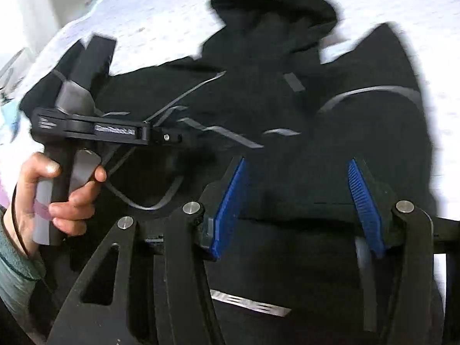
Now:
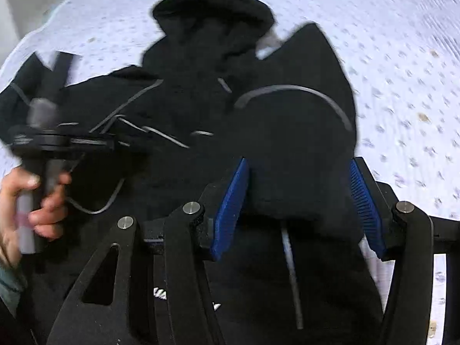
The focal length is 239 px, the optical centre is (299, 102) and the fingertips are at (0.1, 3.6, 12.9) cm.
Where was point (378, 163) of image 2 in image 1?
[446, 167]
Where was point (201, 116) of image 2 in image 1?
[270, 111]
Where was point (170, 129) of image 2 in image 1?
[235, 125]
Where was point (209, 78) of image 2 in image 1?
[275, 73]
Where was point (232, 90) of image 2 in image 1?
[306, 87]
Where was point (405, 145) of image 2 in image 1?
out of view
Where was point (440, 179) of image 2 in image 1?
out of view
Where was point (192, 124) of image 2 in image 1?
[260, 119]
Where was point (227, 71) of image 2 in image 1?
[295, 67]
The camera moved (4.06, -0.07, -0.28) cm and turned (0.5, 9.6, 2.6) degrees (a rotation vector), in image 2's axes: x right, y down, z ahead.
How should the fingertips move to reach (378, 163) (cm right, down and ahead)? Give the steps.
Same point in image 1: (446, 167)
Lens distortion: too large to triangulate
Depth by eye ≈ 26.2 cm
Right of the camera ≈ 9.2 cm
Down from the camera ≈ 7.1 cm
Offset = (right, down, depth) − fingertips = (9.2, 7.1, 26.2) − (0.1, 3.6, 12.9) = (9.1, 3.5, 13.3) cm
Between the fingers? no
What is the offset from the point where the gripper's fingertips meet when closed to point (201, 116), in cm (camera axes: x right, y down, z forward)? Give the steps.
Same point in image 1: (270, 111)
Lens distortion: too large to triangulate
Depth by eye ≈ 29.1 cm
Right of the camera ≈ -12.6 cm
Down from the camera ≈ 1.8 cm
Offset = (right, down, depth) − fingertips = (-12.6, 1.8, 29.1) − (0.1, 3.6, 12.9) = (-12.7, -1.8, 16.2) cm
Between the fingers? no
